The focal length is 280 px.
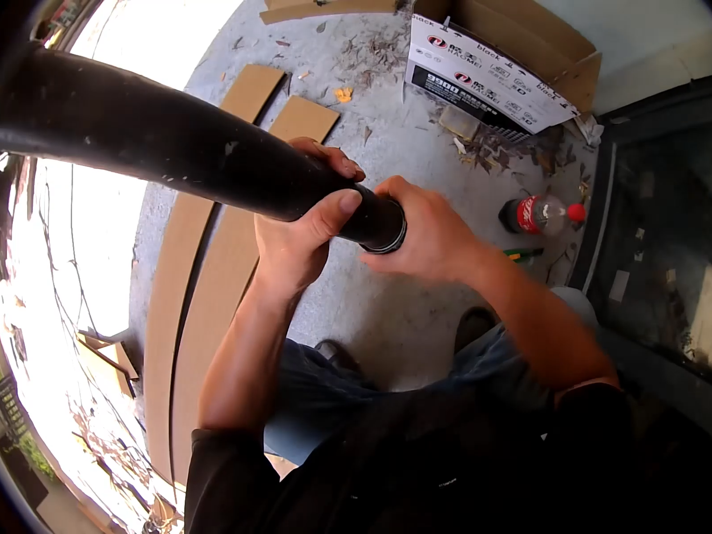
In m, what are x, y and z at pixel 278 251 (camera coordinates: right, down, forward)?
(-0.059, -0.011, 0.203)

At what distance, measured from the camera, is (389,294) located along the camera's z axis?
69.6cm

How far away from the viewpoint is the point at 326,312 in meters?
0.72

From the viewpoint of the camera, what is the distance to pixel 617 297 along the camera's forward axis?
1.476ft

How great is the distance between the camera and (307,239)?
18.3 centimetres

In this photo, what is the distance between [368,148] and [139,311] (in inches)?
38.13

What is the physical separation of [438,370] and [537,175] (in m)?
0.64

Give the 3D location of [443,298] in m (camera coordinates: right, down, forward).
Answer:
(0.226, 0.083, 0.692)

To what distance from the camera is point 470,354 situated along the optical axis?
60.1 centimetres

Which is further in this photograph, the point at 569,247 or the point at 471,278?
the point at 569,247

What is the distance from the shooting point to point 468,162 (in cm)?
64.6

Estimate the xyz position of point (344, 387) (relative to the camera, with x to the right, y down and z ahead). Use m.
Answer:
(-0.023, 0.210, 0.448)

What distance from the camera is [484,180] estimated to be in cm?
65.0

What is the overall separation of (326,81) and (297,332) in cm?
70.5

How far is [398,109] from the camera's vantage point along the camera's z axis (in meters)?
0.64

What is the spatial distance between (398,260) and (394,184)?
0.260 feet

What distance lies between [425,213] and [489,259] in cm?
8.2

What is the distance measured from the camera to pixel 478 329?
2.225 feet

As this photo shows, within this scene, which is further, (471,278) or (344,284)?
(344,284)

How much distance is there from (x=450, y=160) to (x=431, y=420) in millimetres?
611
